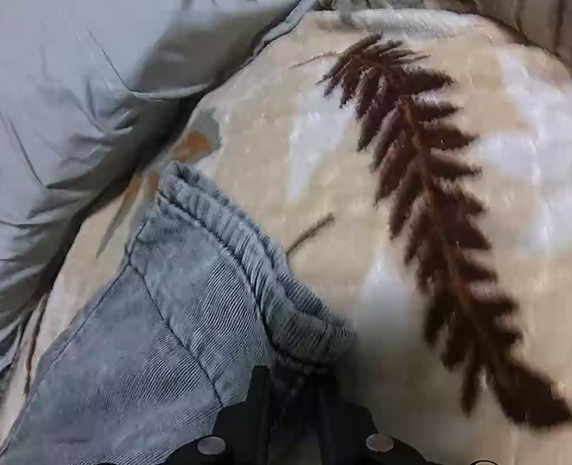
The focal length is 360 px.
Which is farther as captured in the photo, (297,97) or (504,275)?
(297,97)

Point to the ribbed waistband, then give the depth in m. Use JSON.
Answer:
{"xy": [257, 282], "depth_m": 0.135}

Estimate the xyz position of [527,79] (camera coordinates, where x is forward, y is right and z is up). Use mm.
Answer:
(118, 103, 71)

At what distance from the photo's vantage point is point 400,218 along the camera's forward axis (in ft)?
0.413

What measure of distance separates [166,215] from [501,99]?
0.552 feet

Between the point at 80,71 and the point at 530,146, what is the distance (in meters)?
0.275

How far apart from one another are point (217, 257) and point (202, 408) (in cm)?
6.5

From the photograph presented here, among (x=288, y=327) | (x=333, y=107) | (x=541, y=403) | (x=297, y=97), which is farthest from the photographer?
(x=297, y=97)

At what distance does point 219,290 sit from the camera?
5.66 inches

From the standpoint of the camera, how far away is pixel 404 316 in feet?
0.354

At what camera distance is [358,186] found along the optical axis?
0.470 ft

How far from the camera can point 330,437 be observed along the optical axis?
7.5 cm

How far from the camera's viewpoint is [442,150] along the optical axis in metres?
0.128

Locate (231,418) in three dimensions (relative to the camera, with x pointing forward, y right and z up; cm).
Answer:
(8.5, -1.5, -4.9)

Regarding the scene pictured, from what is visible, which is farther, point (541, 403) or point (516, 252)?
point (516, 252)

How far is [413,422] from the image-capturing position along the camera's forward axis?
0.089m

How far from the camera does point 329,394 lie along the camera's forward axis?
0.096 meters

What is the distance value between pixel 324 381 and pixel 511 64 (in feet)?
0.515
